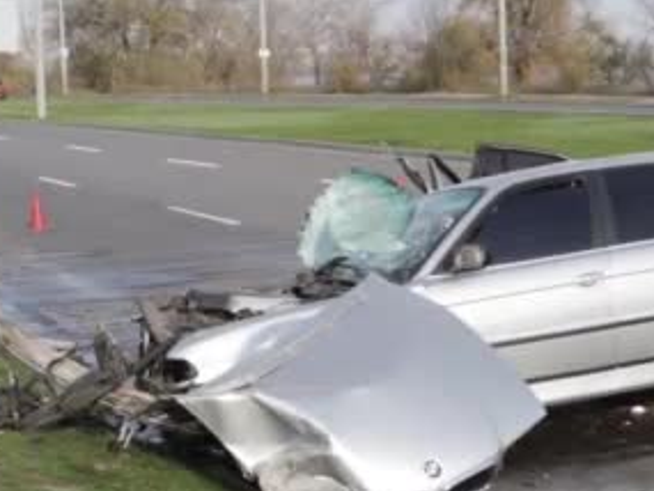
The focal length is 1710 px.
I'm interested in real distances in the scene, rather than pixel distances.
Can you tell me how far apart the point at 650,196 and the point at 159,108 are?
54799 mm

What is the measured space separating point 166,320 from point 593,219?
2.43 metres

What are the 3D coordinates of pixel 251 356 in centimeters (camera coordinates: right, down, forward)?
(-34, 49, 761)

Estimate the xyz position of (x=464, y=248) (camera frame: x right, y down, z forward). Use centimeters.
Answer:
(70, 2, 874)

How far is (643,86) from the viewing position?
72.1 metres

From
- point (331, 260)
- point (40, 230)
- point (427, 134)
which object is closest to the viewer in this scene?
point (331, 260)

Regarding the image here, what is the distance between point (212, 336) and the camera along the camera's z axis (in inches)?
307

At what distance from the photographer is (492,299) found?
342 inches

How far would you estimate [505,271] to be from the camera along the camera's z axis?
8838 mm

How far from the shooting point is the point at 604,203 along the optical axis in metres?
9.32

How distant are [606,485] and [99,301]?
782cm

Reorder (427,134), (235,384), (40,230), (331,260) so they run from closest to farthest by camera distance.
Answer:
(235,384) < (331,260) < (40,230) < (427,134)

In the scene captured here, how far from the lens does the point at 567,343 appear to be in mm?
8785

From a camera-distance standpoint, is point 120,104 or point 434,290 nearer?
point 434,290

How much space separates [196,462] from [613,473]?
6.90 ft

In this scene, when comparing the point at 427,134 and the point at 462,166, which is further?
the point at 427,134

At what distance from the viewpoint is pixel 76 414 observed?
342 inches

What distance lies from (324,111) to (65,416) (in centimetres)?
4593

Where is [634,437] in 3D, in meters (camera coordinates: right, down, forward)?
(1.62, 1.01, 8.99)

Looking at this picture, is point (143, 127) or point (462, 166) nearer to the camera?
point (462, 166)

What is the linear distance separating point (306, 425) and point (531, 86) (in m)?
68.1

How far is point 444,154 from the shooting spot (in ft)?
100

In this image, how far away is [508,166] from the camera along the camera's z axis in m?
11.0
